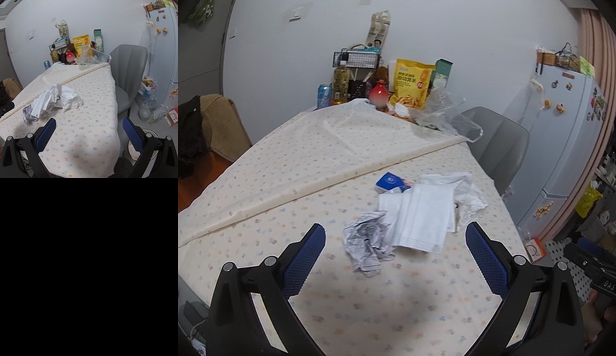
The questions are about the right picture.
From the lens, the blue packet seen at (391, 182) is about 329 mm away.
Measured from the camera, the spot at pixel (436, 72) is 897 mm away.
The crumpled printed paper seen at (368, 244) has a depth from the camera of 190 mm.
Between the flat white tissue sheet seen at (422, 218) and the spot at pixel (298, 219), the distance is 188 mm.
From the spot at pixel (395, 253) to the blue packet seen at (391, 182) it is 138 mm.
